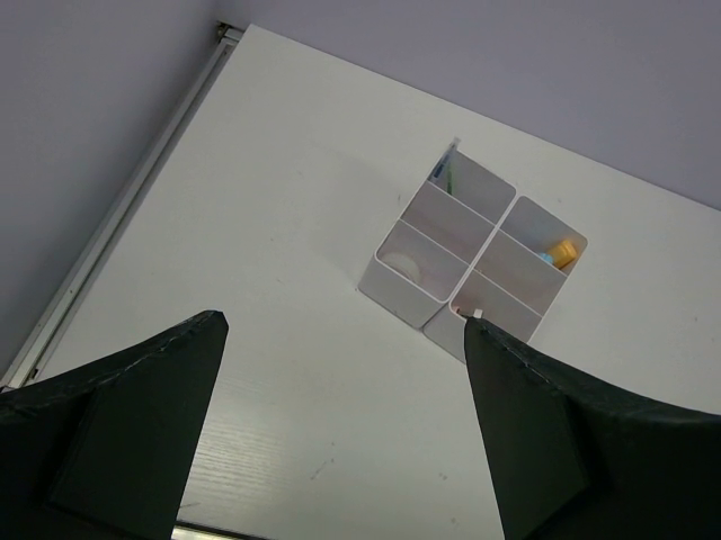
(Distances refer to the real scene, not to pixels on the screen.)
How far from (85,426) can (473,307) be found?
473mm

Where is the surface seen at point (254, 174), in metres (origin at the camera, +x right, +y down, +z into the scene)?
(-0.136, -0.127, 0.564)

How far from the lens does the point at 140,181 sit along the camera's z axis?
1.709 ft

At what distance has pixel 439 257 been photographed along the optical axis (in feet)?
1.588

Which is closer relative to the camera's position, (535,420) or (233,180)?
(535,420)

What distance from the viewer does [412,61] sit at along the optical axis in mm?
724

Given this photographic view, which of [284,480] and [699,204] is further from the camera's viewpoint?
[699,204]

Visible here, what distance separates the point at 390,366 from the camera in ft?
1.608

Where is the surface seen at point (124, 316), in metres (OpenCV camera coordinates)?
(-0.232, 0.042, 0.431)

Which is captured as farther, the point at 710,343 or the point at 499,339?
the point at 710,343

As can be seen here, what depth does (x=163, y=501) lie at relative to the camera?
0.106 metres

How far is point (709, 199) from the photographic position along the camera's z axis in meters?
0.864

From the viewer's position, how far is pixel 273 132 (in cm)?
61.1

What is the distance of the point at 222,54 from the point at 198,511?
2.070ft

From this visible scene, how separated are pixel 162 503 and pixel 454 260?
1.329 feet

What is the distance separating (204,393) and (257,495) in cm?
30.7

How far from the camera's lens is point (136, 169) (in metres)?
0.536

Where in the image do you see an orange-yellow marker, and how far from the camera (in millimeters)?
(560, 250), 496 millimeters
